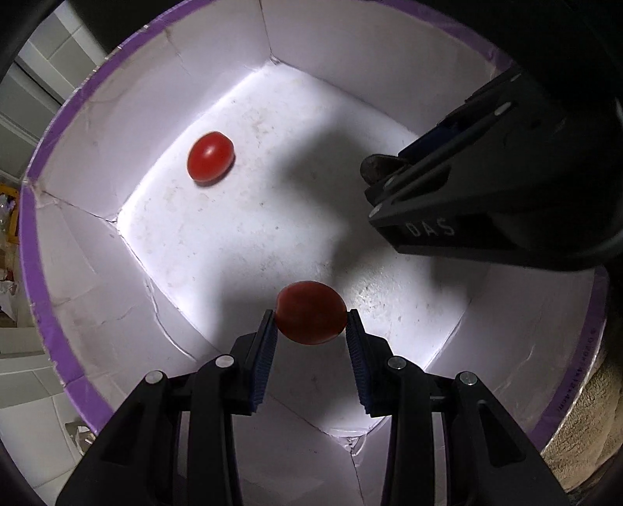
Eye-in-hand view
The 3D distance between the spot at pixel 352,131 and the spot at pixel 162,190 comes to sixteen centimetres.
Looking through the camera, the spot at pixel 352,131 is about sixteen centimetres away.
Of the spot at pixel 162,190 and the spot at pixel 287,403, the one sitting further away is the spot at pixel 162,190.
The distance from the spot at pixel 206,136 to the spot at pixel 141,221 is nine centimetres.
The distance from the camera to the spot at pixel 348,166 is sixteen centimetres.
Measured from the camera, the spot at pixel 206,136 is fourteen centimetres away.
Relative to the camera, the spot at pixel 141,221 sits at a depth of sixteen centimetres.
